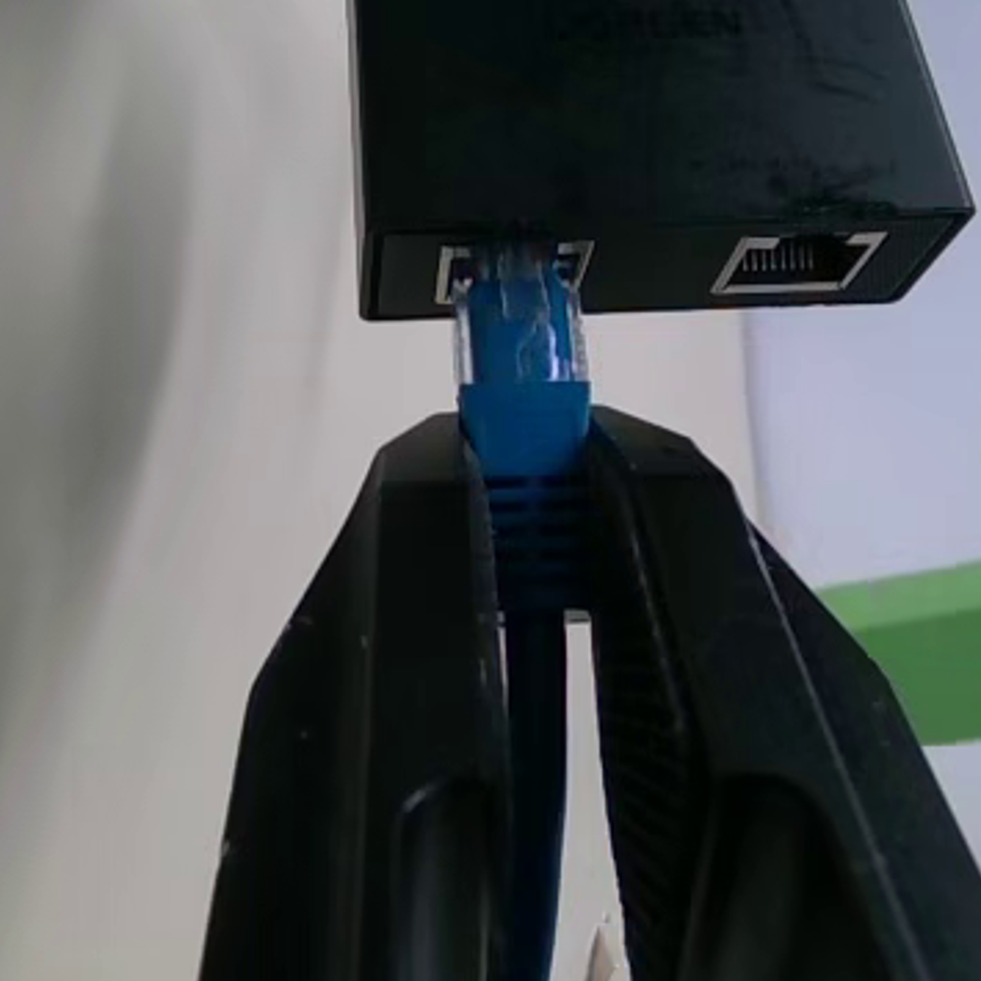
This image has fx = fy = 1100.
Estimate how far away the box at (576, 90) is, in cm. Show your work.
Physical size ≈ 6.0 cm
Edge pixels: (357, 96), (931, 81)
Size in pixels = √((931 − 357)² + (96 − 81)²) = 574 px
Distance = focal length × physical size / size in pixels = 1100 × 6.0 / 574 = 11.5 cm
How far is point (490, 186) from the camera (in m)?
0.105
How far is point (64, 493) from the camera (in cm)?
18.8
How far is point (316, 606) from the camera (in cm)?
7.3
